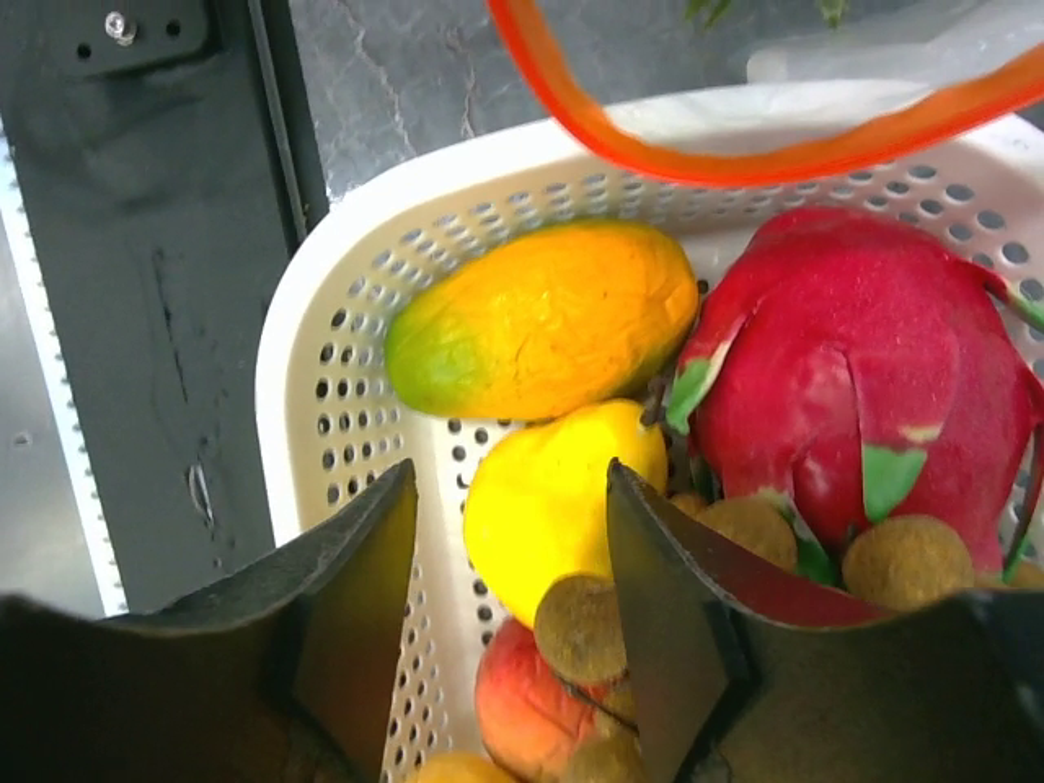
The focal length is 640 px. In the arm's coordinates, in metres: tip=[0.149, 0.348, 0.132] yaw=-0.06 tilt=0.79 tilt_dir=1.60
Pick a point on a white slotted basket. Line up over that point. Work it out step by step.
White slotted basket: at (335, 424)
Where the gripper would land: (528, 444)
Gap right in the picture ~ -0.065 m
Gap up in the picture ~ 0.005 m
Picture right, in the arm's axes = (cos(yaw), sin(yaw)) = (cos(-0.06), sin(-0.06)) = (0.998, -0.060)
Picture up, in the arm's axes = (-sin(yaw), cos(yaw)) = (0.060, 0.998)
Move = gap right * picture right + gap up * picture up = -0.065 * (0.998, -0.060) + 0.005 * (0.060, 0.998) = (-0.065, 0.009) m
Target = tip + move = (0.149, 0.348) + (-0.065, 0.009) = (0.084, 0.357) m
Length of the move = sqrt((-0.065)**2 + 0.009**2) = 0.066 m
Lined up to begin with (within 0.02 m)? 0.066 >= 0.02, so no
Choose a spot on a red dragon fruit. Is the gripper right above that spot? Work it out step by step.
Red dragon fruit: at (853, 384)
Where the gripper would land: (528, 444)
Gap right in the picture ~ 0.084 m
Gap up in the picture ~ 0.021 m
Picture right, in the arm's axes = (cos(yaw), sin(yaw)) = (cos(-0.06), sin(-0.06)) = (0.998, -0.060)
Picture up, in the arm's axes = (-sin(yaw), cos(yaw)) = (0.060, 0.998)
Move = gap right * picture right + gap up * picture up = 0.084 * (0.998, -0.060) + 0.021 * (0.060, 0.998) = (0.085, 0.016) m
Target = tip + move = (0.149, 0.348) + (0.085, 0.016) = (0.234, 0.364) m
Length of the move = sqrt(0.085**2 + 0.016**2) = 0.086 m
Lined up (within 0.02 m)? 0.086 >= 0.02, so no
